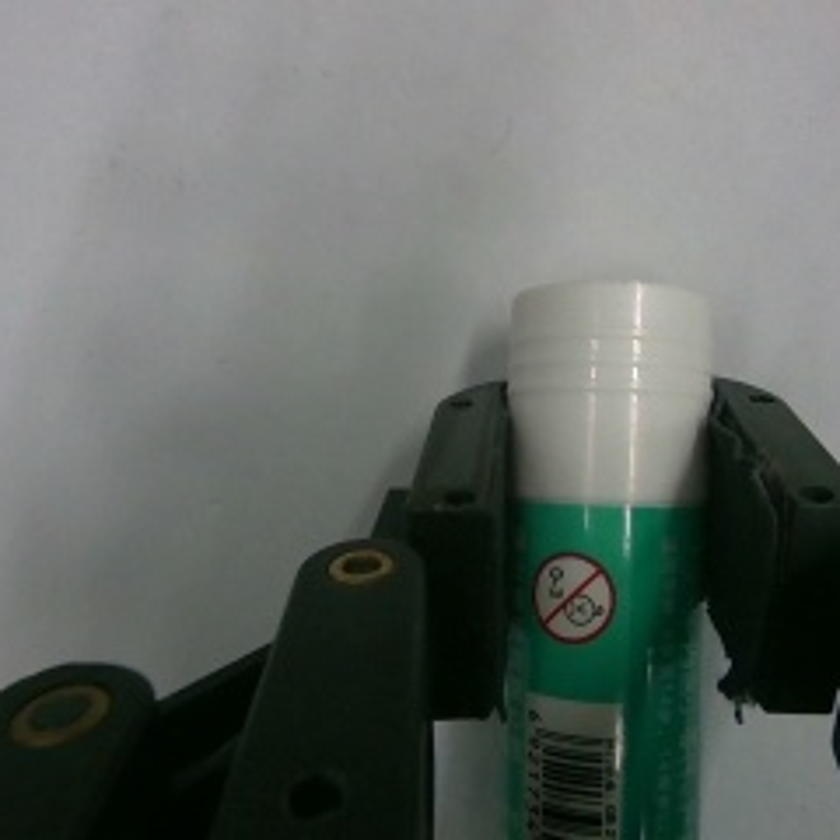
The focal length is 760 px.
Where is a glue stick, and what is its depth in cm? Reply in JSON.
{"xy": [610, 341], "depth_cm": 8.4}
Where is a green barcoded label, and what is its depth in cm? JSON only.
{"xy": [600, 673], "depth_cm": 8.0}
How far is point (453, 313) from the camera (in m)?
0.112
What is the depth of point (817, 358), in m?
0.112
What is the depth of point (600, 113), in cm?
11.4
